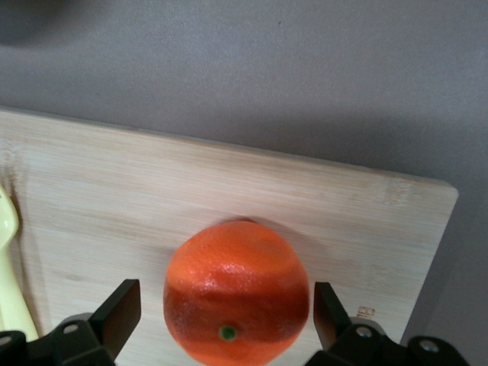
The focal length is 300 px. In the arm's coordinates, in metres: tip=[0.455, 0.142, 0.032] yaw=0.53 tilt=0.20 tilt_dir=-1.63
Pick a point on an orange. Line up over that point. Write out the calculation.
Orange: at (237, 292)
Spot straight below the gripper: (227, 298)
Offset right in the picture ≈ 0.011 m
Offset up in the picture ≈ 0.024 m
Picture right, in the arm's axes = (cos(yaw), sin(yaw)) = (cos(0.53), sin(0.53)) = (0.863, 0.506)
Picture up, in the arm's axes = (-sin(yaw), cos(yaw)) = (-0.506, 0.863)
Move = offset right × picture right + offset up × picture up = 0.011 × (0.863, 0.506) + 0.024 × (-0.506, 0.863) = (-0.003, 0.026) m
New position = tip + move = (0.455, 0.142) + (-0.003, 0.026) = (0.452, 0.168) m
Length of the move = √((-0.003)² + 0.026²) = 0.026 m
Lined up before moving (within 0.02 m)? 0.026 ≥ 0.02, so no
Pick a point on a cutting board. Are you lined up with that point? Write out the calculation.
Cutting board: at (229, 191)
Spot straight below the gripper: (227, 298)
Offset right in the picture ≈ -0.001 m
Offset up in the picture ≈ 0.055 m
Picture right, in the arm's axes = (cos(yaw), sin(yaw)) = (cos(0.53), sin(0.53)) = (0.863, 0.506)
Picture up, in the arm's axes = (-sin(yaw), cos(yaw)) = (-0.506, 0.863)
Move = offset right × picture right + offset up × picture up = -0.001 × (0.863, 0.506) + 0.055 × (-0.506, 0.863) = (-0.029, 0.047) m
New position = tip + move = (0.455, 0.142) + (-0.029, 0.047) = (0.426, 0.189) m
Length of the move = √((-0.029)² + 0.047²) = 0.055 m
Lined up (within 0.02 m)? 0.055 ≥ 0.02, so no
